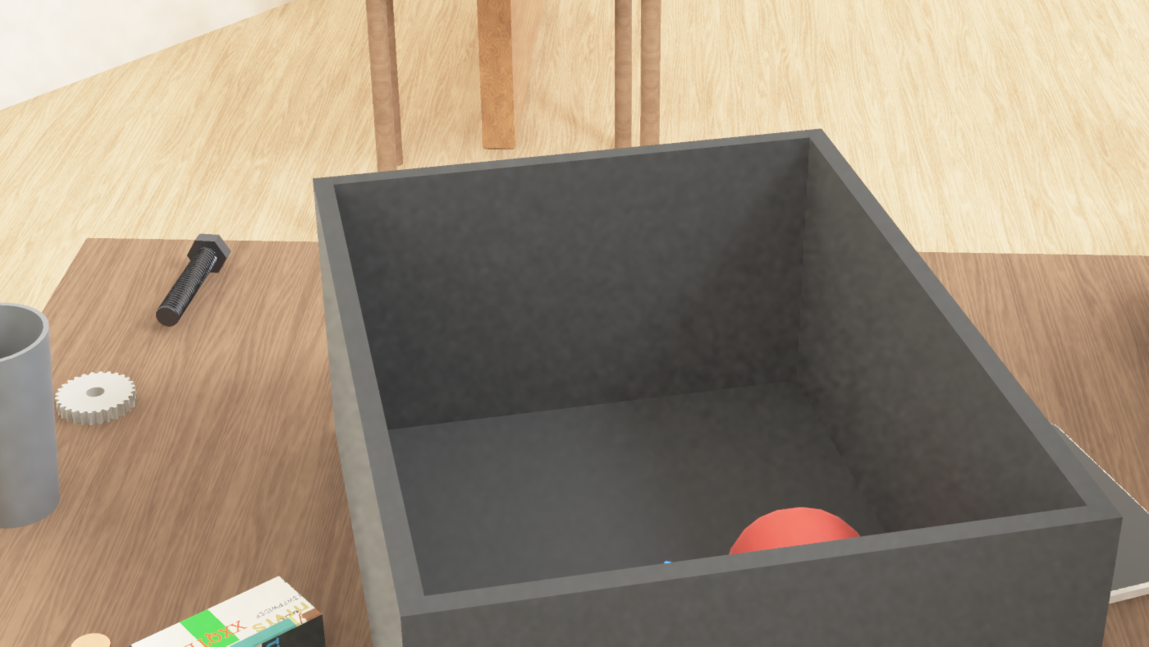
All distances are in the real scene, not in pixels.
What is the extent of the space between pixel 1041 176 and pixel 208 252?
203.9cm

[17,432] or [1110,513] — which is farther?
[17,432]

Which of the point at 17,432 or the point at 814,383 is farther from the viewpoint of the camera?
the point at 814,383

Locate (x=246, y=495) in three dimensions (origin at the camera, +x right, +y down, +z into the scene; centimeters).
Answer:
(-19.0, 9.9, 110.6)

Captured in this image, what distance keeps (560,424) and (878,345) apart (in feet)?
0.716

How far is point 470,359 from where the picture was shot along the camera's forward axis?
1146mm

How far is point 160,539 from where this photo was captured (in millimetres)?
1070

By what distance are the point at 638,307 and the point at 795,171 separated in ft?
0.409

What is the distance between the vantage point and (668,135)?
324.3cm

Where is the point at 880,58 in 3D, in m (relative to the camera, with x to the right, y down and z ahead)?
(0.564, -0.488, 3.528)

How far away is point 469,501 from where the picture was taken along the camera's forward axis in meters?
1.093

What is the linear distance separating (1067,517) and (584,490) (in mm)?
369

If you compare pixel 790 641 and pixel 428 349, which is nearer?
pixel 790 641

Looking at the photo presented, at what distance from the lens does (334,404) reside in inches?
44.46

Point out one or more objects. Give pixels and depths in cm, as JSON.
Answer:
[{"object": "bolt", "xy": [193, 277], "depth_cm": 129.8}]

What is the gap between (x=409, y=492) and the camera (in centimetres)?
110.1

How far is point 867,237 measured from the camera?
103.7 cm

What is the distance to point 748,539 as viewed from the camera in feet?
3.090
